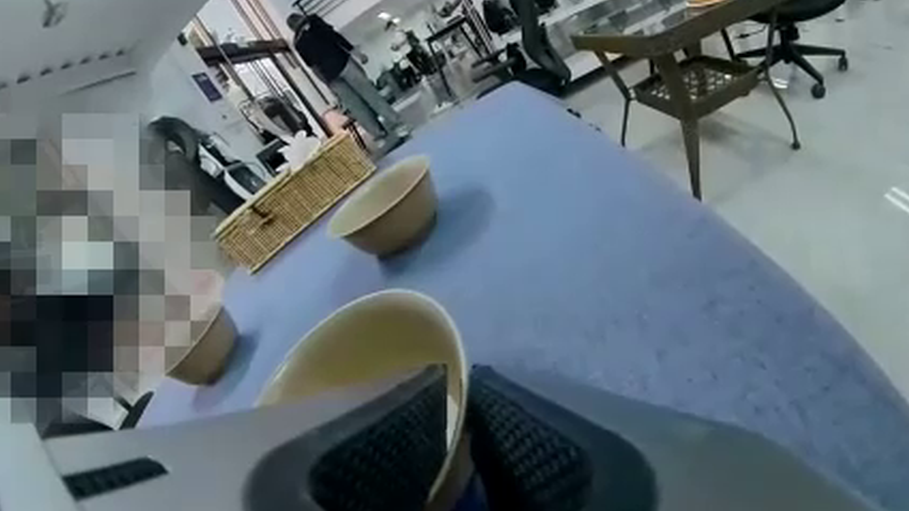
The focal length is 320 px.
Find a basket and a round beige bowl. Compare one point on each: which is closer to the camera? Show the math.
Basket: at (300, 195), depth ≈ 54.0 cm
Round beige bowl: at (392, 210), depth ≈ 25.9 cm
Comparison: 25.9 < 54.0
Closer to the camera: round beige bowl
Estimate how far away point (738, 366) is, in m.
0.09
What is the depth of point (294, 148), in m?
0.53
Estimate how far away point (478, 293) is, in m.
0.20
